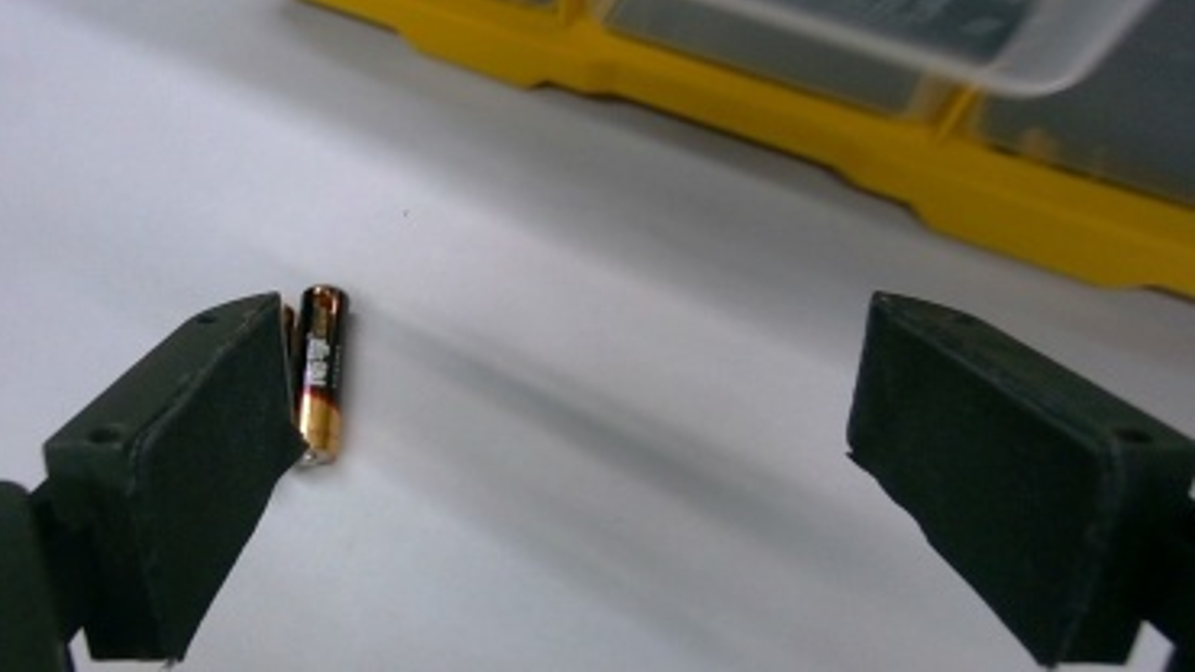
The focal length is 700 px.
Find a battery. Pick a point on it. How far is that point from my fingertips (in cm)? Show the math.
Where the fingertips would meet: pixel (564, 324), depth ≈ 11.2 cm
Battery: pixel (321, 318), depth ≈ 19.5 cm
Forward = object depth - fingertip depth = 19.5 - 11.2 = 8.3 cm
Right of the fingertips ≈ -6.1 cm
Down from the fingertips ≈ 0.3 cm
Straight-line distance = √(forward² + right² + down²) = √(8.3² + (-6.1)² + 0.3²) = 10.3 cm
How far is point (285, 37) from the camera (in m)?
0.28
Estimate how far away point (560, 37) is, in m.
0.24
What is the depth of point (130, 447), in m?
0.06
